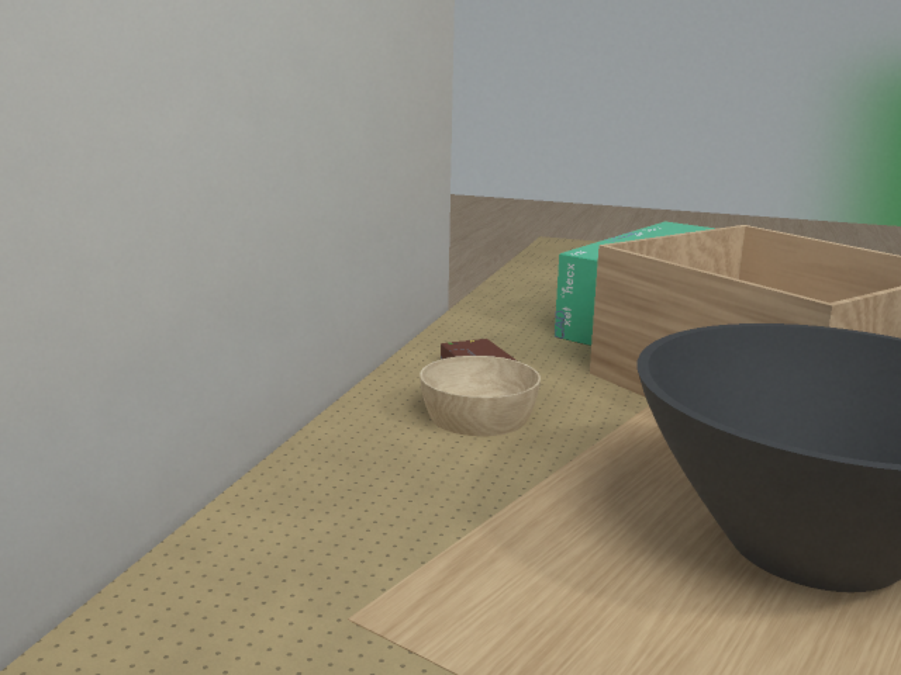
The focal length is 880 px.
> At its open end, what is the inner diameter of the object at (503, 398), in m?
0.069
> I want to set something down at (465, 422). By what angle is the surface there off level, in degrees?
72
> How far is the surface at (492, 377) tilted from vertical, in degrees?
14
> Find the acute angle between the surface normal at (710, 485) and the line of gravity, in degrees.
58
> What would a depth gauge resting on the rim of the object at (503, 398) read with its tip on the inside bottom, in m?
0.020
